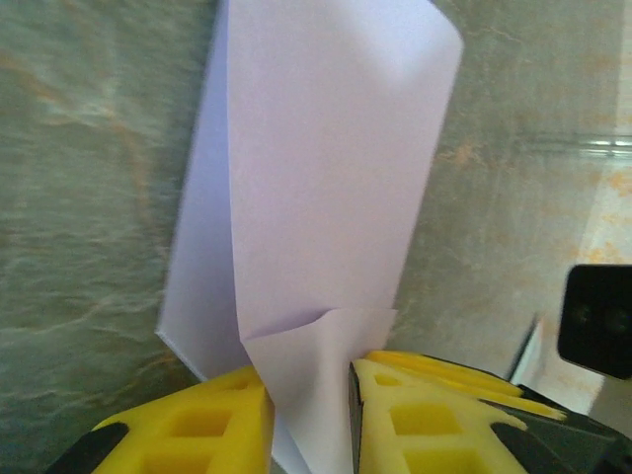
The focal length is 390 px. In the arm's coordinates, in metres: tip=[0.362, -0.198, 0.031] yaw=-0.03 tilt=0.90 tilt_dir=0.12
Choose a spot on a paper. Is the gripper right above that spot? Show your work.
Paper: at (326, 168)
Going straight down, the gripper lands at: (269, 356)
Error right in the image ≈ 0.027 m
Error up in the image ≈ 0.047 m
Image right, in the arm's axes = (cos(yaw), sin(yaw)) = (cos(-0.03), sin(-0.03)) = (1.000, -0.030)
Image up, in the arm's axes = (-sin(yaw), cos(yaw)) = (0.030, 1.000)
Move = error right · image right + error up · image up = 0.027 · (1.000, -0.030) + 0.047 · (0.030, 1.000) = (0.028, 0.046) m
New position = tip + move = (0.362, -0.198) + (0.028, 0.046) = (0.390, -0.152) m
Length of the move = √(0.028² + 0.046²) = 0.054 m
Lined up (within 0.02 m)? 0.054 ≥ 0.02, so no
